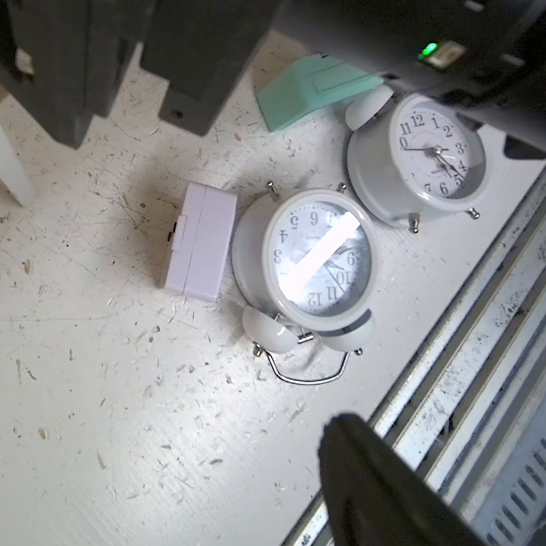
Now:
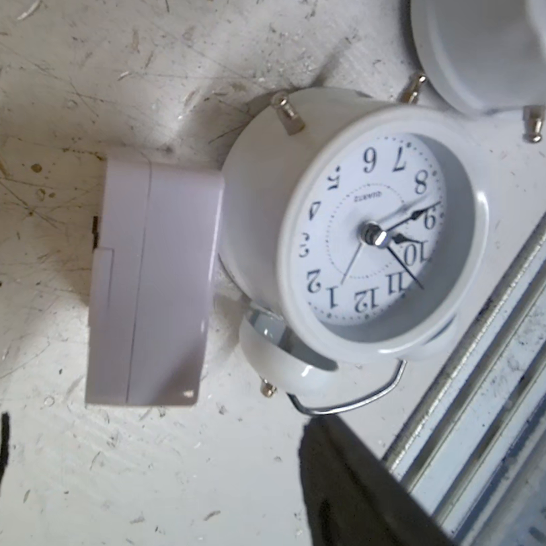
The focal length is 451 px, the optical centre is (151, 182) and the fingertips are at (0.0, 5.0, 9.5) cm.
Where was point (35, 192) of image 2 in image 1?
[140, 217]
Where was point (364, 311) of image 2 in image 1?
[313, 306]
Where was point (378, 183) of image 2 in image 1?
[319, 232]
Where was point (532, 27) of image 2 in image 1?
[397, 167]
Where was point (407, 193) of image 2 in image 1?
[335, 241]
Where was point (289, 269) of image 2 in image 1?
[269, 267]
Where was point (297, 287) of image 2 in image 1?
[274, 279]
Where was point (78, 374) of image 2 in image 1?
[145, 328]
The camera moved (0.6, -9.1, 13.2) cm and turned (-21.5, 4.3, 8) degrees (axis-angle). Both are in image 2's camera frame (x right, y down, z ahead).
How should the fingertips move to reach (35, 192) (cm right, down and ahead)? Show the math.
Match in image 1: (140, 217)
Lens distortion: small
With the camera's turn undone = (140, 217) rotated by (21.5, -4.3, -8) degrees = (97, 48)
Parallax in y = 48 - 192 = -144 px
Pixels from centre = 48 - 182 = -134 px
Depth = (focal length * move down - pixels from centre * move ahead) / parallax = (451 * (-9.1) - (-134) * 13.2) / (-144) = (-4104.1 - (-1768.8)) / (-144) = -2335.3 / (-144) = 16.2 cm
Right of the camera = (x - centre x) * depth / focal length = (35 - 151) * 16.2 / 451 = -4.2 cm
Down from the camera = (y - centre y) * depth / focal length = (192 - 182) * 16.2 / 451 = 0.4 cm
Offset = (right, down, depth) - fingertips = (-4.2, 0.4, 16.2) - (0.0, 5.0, 9.5) = (-4.2, -4.6, 6.7) cm
Would the fingertips close on that exact spot? no
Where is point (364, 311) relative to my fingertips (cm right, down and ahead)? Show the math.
Match in image 1: (313, 306)
Lens distortion: small
With the camera's turn undone = (313, 306) rotated by (21.5, -4.3, -8) degrees = (276, 113)
Parallax in y = 113 - 311 = -198 px
Pixels from centre = 113 - 182 = -69 px
Depth = (focal length * move down - pixels from centre * move ahead) / parallax = (451 * (-9.1) - (-69) * 13.2) / (-198) = (-4104.1 - (-910.8)) / (-198) = -3193.3 / (-198) = 16.1 cm
Right of the camera ~ 7.6 cm
Down from the camera ~ 4.3 cm
Offset = (right, down, depth) - fingertips = (7.6, 4.3, 16.1) - (0.0, 5.0, 9.5) = (7.6, -0.7, 6.6) cm
Would the fingertips close on that exact spot? no
